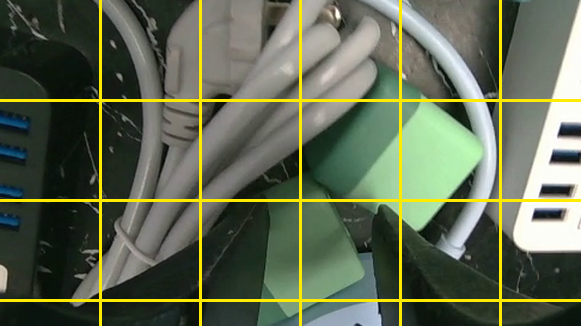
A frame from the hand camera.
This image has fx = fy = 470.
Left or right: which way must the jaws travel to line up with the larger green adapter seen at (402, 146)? It's right for the larger green adapter seen at (402, 146).
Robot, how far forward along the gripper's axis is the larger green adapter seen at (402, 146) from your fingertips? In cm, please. Around 1.2 cm forward.
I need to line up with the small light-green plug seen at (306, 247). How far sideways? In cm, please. Should be 0.4 cm left.
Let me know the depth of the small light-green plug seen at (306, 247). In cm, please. Depth: 15.3 cm.
